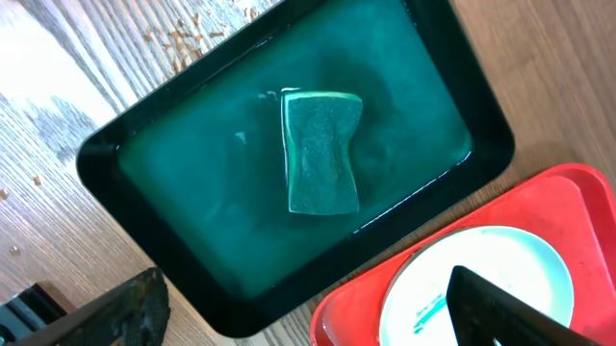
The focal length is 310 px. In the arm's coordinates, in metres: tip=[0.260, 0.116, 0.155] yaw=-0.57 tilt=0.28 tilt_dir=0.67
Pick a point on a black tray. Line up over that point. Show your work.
Black tray: pixel (238, 316)
Spot straight below the gripper: (289, 182)
Gap right in the picture: about -0.045 m
Gap up in the picture: about -0.124 m
Picture right, in the arm's axes = (cos(yaw), sin(yaw)) = (cos(-0.57), sin(-0.57)) = (0.842, -0.540)
Picture up, in the arm's axes = (-sin(yaw), cos(yaw)) = (0.540, 0.842)
Move = gap right * picture right + gap up * picture up = -0.045 * (0.842, -0.540) + (-0.124) * (0.540, 0.842) = (-0.105, -0.080) m
Goal = tip + move = (0.260, 0.116) + (-0.105, -0.080) = (0.155, 0.036) m
Length of the move = sqrt((-0.105)^2 + (-0.080)^2) = 0.132 m
Lined up to begin with (within 0.02 m)? 0.132 >= 0.02, so no
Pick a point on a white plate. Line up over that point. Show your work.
White plate: pixel (503, 253)
Spot straight below the gripper: (289, 182)
Gap right in the picture: about 0.201 m
Gap up in the picture: about -0.076 m
Picture right, in the arm's axes = (cos(yaw), sin(yaw)) = (cos(-0.57), sin(-0.57)) = (0.842, -0.540)
Picture up, in the arm's axes = (-sin(yaw), cos(yaw)) = (0.540, 0.842)
Move = gap right * picture right + gap up * picture up = 0.201 * (0.842, -0.540) + (-0.076) * (0.540, 0.842) = (0.128, -0.173) m
Goal = tip + move = (0.260, 0.116) + (0.128, -0.173) = (0.388, -0.057) m
Length of the move = sqrt(0.128^2 + (-0.173)^2) = 0.215 m
Lined up to begin with (within 0.02 m)? 0.215 >= 0.02, so no
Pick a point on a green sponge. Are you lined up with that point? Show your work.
Green sponge: pixel (321, 113)
Spot straight below the gripper: (289, 182)
Gap right in the picture: about 0.023 m
Gap up in the picture: about 0.051 m
Picture right, in the arm's axes = (cos(yaw), sin(yaw)) = (cos(-0.57), sin(-0.57)) = (0.842, -0.540)
Picture up, in the arm's axes = (-sin(yaw), cos(yaw)) = (0.540, 0.842)
Move = gap right * picture right + gap up * picture up = 0.023 * (0.842, -0.540) + 0.051 * (0.540, 0.842) = (0.047, 0.031) m
Goal = tip + move = (0.260, 0.116) + (0.047, 0.031) = (0.307, 0.147) m
Length of the move = sqrt(0.047^2 + 0.031^2) = 0.056 m
Lined up (within 0.02 m)? 0.056 >= 0.02, so no
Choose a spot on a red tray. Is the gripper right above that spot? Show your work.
Red tray: pixel (559, 206)
Spot straight below the gripper: (289, 182)
Gap right in the picture: about 0.253 m
Gap up in the picture: about -0.031 m
Picture right, in the arm's axes = (cos(yaw), sin(yaw)) = (cos(-0.57), sin(-0.57)) = (0.842, -0.540)
Picture up, in the arm's axes = (-sin(yaw), cos(yaw)) = (0.540, 0.842)
Move = gap right * picture right + gap up * picture up = 0.253 * (0.842, -0.540) + (-0.031) * (0.540, 0.842) = (0.196, -0.163) m
Goal = tip + move = (0.260, 0.116) + (0.196, -0.163) = (0.456, -0.047) m
Length of the move = sqrt(0.196^2 + (-0.163)^2) = 0.255 m
Lined up (within 0.02 m)? 0.255 >= 0.02, so no
